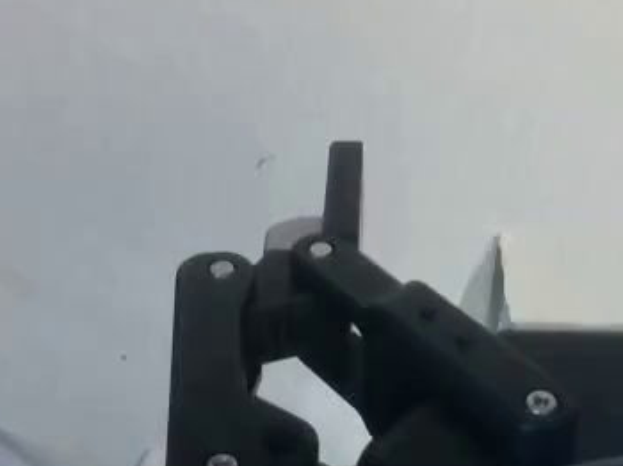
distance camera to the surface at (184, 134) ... 65 cm.
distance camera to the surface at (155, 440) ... 86 cm.
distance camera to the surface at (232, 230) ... 70 cm.
